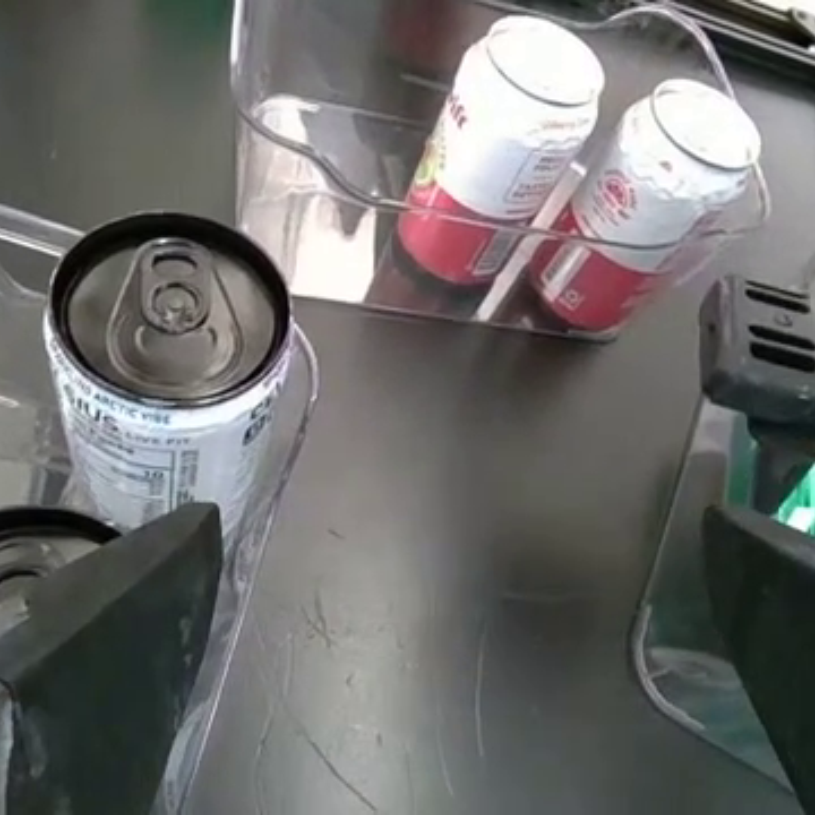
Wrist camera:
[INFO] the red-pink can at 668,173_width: 64 millimetres
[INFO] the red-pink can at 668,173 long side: 131 millimetres
